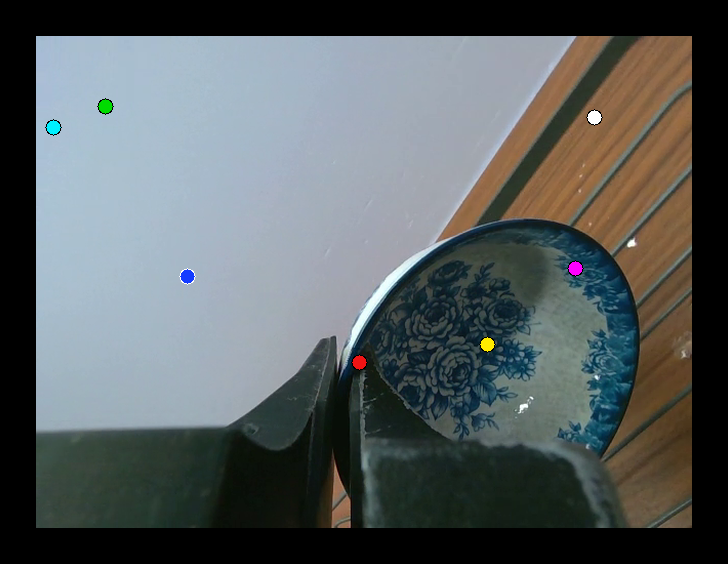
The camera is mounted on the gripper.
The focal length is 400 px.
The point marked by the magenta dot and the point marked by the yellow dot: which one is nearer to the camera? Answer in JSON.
{"estimate": "point marked by the magenta dot"}
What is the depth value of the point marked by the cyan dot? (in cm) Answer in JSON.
{"estimate_cm": 33.6}
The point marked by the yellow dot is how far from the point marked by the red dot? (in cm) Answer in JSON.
{"estimate_cm": 7.5}
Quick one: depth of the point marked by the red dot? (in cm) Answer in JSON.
{"estimate_cm": 11.3}
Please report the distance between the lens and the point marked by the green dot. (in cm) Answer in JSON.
{"estimate_cm": 33.3}
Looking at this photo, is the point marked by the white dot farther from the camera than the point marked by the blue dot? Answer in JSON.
{"estimate": false}
